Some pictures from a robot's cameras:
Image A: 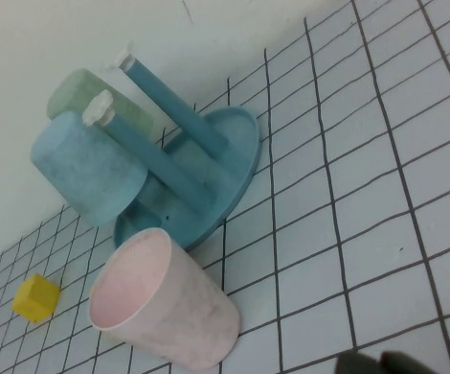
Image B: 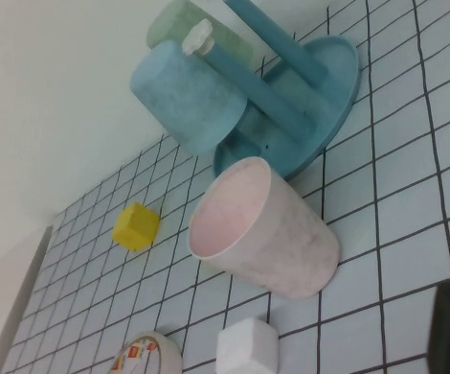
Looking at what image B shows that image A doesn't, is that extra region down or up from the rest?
down

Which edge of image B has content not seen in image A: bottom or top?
bottom

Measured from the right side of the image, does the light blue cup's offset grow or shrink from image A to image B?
shrink

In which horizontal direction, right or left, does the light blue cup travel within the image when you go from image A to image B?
right

